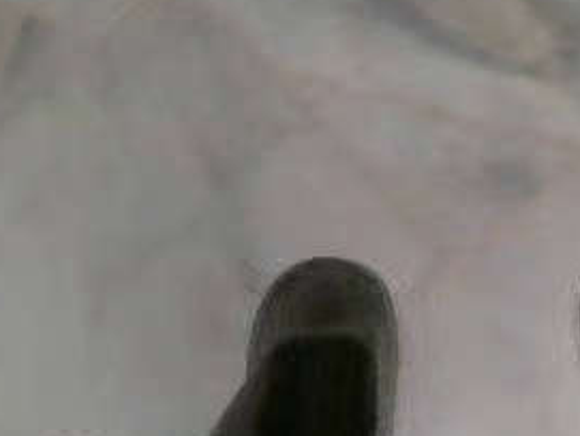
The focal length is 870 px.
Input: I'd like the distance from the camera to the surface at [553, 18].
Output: ~24.5 inches
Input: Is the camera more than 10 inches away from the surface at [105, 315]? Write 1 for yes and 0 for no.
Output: 1
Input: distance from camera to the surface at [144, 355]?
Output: ~25.3 inches
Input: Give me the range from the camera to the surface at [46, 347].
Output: ~25.7 inches
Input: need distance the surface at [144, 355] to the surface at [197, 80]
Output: ~8.2 inches
